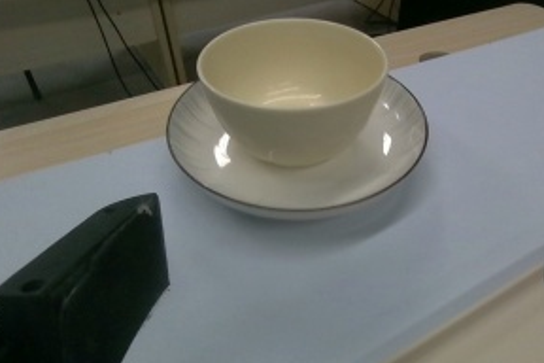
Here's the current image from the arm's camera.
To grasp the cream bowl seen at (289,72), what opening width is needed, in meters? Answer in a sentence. Side to side, the width of the cream bowl seen at (289,72) is about 0.102 meters.
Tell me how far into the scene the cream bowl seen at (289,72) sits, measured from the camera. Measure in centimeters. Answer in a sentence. The depth of the cream bowl seen at (289,72) is 31.6 centimeters.
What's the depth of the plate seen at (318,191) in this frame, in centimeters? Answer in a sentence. The plate seen at (318,191) appears at a camera distance of 26.9 centimeters.
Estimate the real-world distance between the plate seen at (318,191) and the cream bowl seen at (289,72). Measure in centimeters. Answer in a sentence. The estimated distance from the cream bowl seen at (289,72) to the plate seen at (318,191) is 10.4 centimeters.
